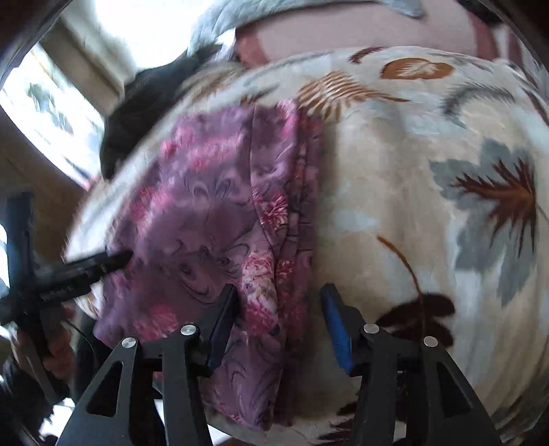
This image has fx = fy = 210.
The picture puts the point at (305,100) at a depth of 10.0 inches.
Relative to the point at (431,226), the point at (130,230) is further back by 2.6 inches.
The distance from the camera to the point at (212,201) is 6.1 inches.
